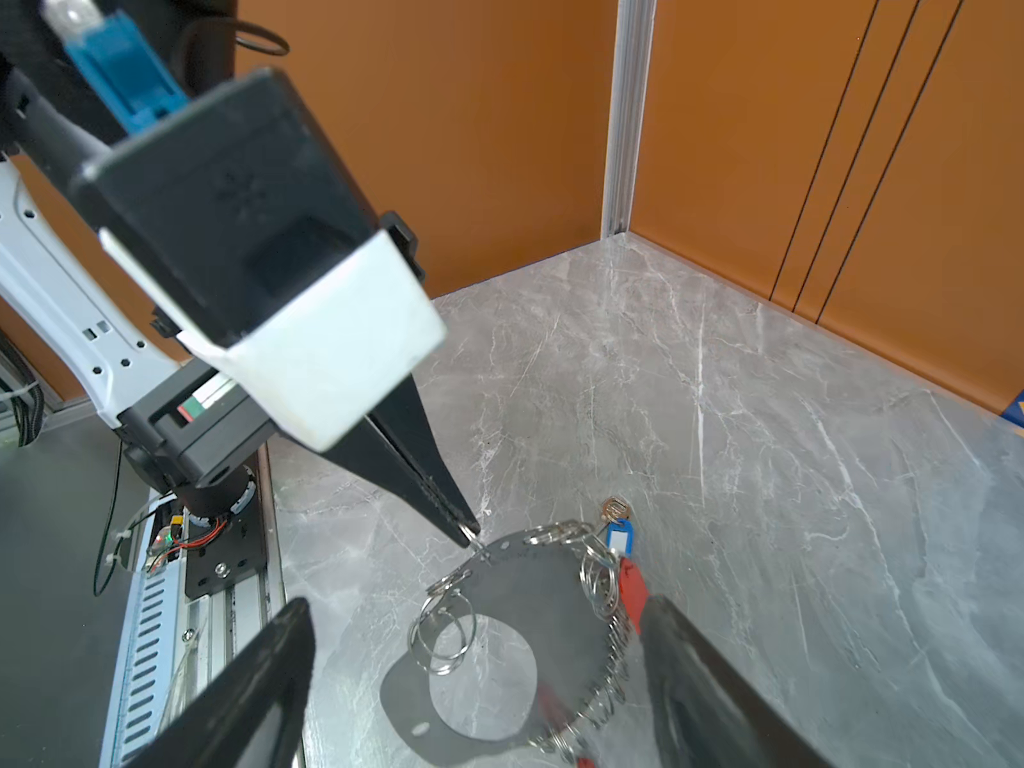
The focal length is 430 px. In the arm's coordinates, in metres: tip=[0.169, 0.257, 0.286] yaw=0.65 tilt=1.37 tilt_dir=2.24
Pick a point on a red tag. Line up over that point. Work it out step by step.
Red tag: at (630, 593)
Going straight down, the gripper lands: below the picture
Offset right in the picture ~ 0.041 m
Offset up in the picture ~ 0.015 m
Picture right, in the arm's axes = (cos(yaw), sin(yaw)) = (cos(0.65), sin(0.65)) = (0.796, 0.605)
Picture up, in the arm's axes = (-sin(yaw), cos(yaw)) = (-0.605, 0.796)
Move = offset right * picture right + offset up * picture up = 0.041 * (0.796, 0.605) + 0.015 * (-0.605, 0.796) = (0.024, 0.037) m
New position = tip + move = (0.169, 0.257) + (0.024, 0.037) = (0.193, 0.294) m
Length of the move = sqrt(0.024**2 + 0.037**2) = 0.044 m
Already lined up (within 0.02 m)? 0.044 >= 0.02, so no
